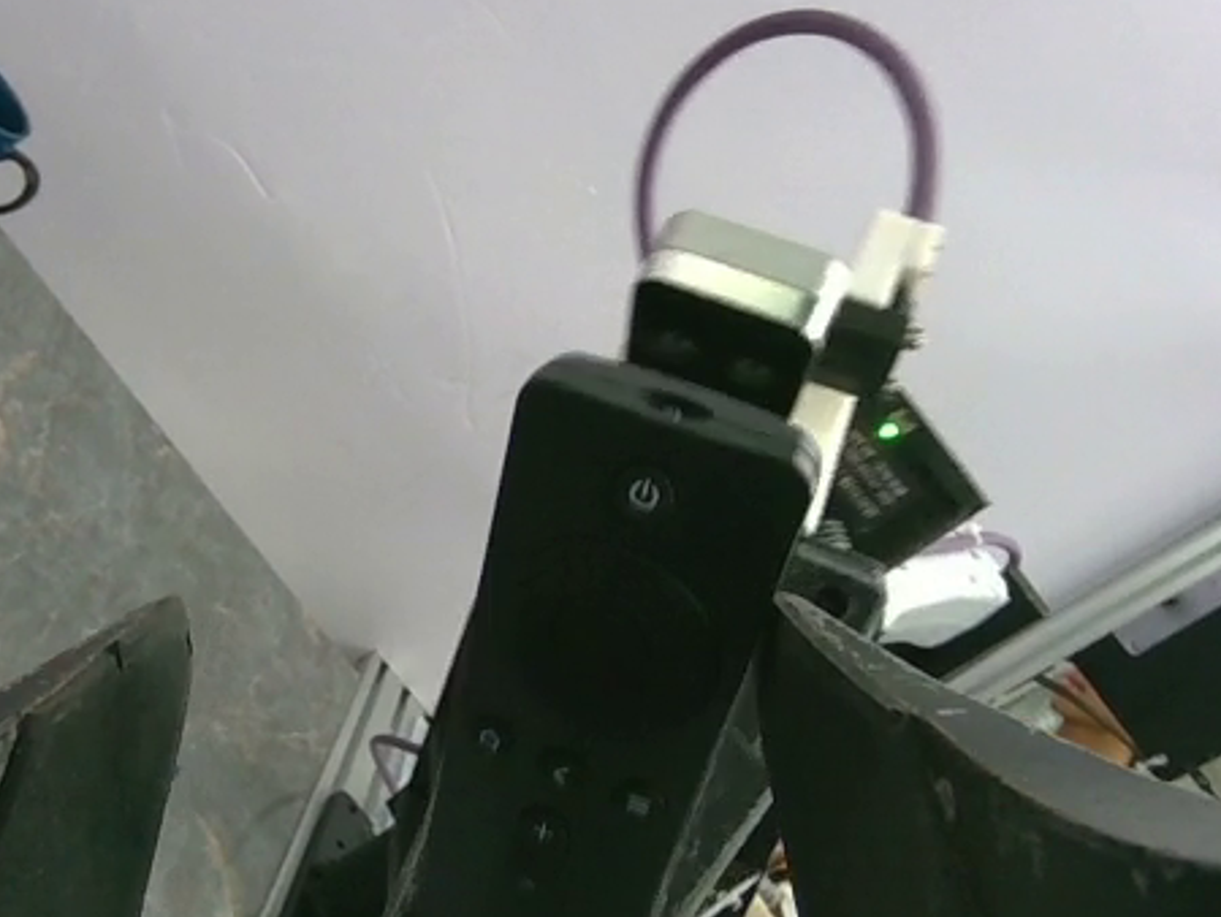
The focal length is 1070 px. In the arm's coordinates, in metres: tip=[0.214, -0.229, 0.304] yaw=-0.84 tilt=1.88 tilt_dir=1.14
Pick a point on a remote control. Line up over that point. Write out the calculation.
Remote control: at (617, 725)
Spot straight below the gripper: (466, 619)
Error right in the picture ≈ 0.024 m
Error up in the picture ≈ -0.006 m
Picture right, in the arm's axes = (cos(yaw), sin(yaw)) = (cos(-0.84), sin(-0.84)) = (0.667, -0.745)
Picture up, in the arm's axes = (-sin(yaw), cos(yaw)) = (0.745, 0.667)
Move = error right × picture right + error up × picture up = 0.024 × (0.667, -0.745) + (-0.006) × (0.745, 0.667) = (0.012, -0.022) m
New position = tip + move = (0.214, -0.229) + (0.012, -0.022) = (0.226, -0.251) m
Distance to move = √(0.012² + (-0.022)²) = 0.025 m
Already lined up (within 0.02 m)? 0.025 ≥ 0.02, so no
